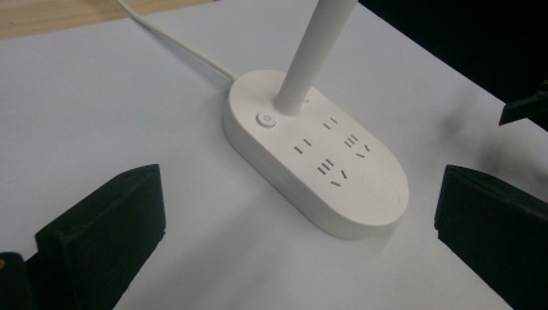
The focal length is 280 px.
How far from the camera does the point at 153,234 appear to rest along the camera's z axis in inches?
3.17

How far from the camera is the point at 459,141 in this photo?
363 mm

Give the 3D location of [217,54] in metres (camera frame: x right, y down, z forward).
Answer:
(-0.062, -0.111, 0.309)

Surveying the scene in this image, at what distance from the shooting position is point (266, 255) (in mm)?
196

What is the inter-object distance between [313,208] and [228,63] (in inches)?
7.37

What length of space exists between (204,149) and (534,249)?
20.6 cm

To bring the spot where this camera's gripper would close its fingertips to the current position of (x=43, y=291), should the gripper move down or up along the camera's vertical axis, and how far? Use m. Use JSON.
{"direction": "down", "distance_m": 0.019}

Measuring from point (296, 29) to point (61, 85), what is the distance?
29.4cm

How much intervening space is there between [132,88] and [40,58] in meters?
0.08

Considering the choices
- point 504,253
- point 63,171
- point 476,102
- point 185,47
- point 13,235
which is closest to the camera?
point 504,253

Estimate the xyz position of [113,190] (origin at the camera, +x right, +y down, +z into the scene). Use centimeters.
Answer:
(-4.1, 0.9, 7.1)

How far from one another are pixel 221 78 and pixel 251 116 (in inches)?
3.35

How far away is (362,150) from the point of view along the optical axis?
0.804 ft

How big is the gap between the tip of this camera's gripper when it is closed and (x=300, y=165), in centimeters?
10.0

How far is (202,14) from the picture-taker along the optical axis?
1.131ft

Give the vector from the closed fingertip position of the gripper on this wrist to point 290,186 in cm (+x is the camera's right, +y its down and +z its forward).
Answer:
(0.3, 1.7, 10.2)

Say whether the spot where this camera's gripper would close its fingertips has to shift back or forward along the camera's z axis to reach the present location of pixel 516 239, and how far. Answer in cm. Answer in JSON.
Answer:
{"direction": "back", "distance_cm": 4.8}

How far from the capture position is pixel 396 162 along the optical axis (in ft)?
0.82

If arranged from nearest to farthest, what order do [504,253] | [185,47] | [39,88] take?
[504,253]
[39,88]
[185,47]

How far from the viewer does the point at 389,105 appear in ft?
1.18

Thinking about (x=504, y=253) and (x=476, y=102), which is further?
(x=476, y=102)

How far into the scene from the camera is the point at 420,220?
0.26 metres

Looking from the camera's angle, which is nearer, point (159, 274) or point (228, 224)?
point (159, 274)

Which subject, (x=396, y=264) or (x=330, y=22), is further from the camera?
(x=396, y=264)

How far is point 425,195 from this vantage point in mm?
284

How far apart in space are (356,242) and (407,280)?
0.162 feet

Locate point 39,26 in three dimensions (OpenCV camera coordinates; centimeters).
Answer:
(-23.7, -13.0, 28.1)
